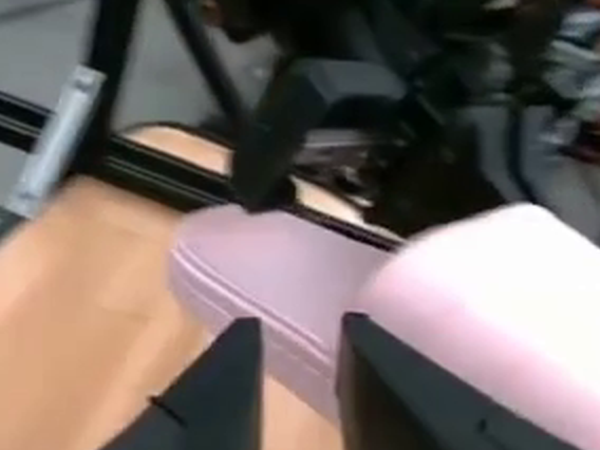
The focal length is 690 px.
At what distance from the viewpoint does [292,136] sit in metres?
0.20

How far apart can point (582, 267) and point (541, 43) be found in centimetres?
9.8

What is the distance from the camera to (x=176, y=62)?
3.57 meters

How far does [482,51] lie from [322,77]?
90mm

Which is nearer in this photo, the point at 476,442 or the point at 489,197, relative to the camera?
the point at 476,442

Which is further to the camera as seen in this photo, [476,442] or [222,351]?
[222,351]

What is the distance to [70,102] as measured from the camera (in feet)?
1.96

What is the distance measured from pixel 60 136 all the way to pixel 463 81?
1.436ft

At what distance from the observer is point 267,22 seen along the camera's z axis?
10.78 inches

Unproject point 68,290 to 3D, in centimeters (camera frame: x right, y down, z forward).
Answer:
(-17.6, 5.0, 50.3)

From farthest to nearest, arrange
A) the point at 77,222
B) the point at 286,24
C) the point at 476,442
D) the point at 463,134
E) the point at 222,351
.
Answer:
the point at 77,222, the point at 286,24, the point at 463,134, the point at 222,351, the point at 476,442

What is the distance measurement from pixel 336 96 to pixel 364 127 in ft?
0.10

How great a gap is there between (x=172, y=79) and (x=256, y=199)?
3.26m

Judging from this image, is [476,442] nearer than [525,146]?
Yes

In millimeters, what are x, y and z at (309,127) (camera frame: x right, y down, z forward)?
(2, -28, 196)

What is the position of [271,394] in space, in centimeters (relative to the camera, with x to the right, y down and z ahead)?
(-2.2, 12.1, 48.8)

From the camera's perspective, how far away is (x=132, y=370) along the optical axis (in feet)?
1.50

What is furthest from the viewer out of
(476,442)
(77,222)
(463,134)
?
(77,222)

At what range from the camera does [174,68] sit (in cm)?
349.7

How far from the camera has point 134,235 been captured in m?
0.60

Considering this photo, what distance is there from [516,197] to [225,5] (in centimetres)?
13.1

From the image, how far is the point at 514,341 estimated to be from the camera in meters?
0.17

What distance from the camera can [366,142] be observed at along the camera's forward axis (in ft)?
0.76
